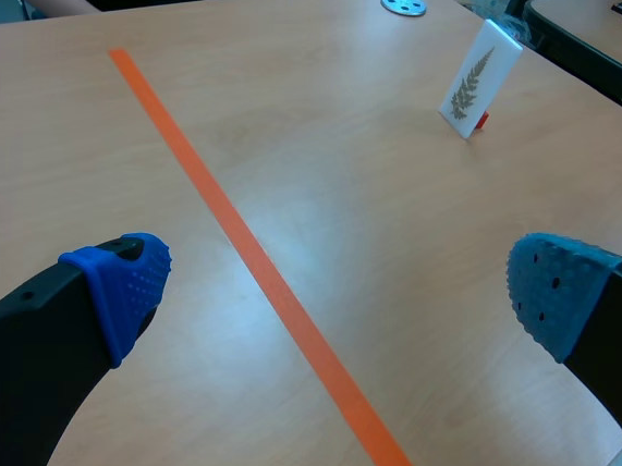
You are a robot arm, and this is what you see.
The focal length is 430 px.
What would the leaf card measure tip to tip (m)?
Answer: 0.105m
How far does the leaf card lie from the point of view of this shot (m)?
Answer: 0.439m
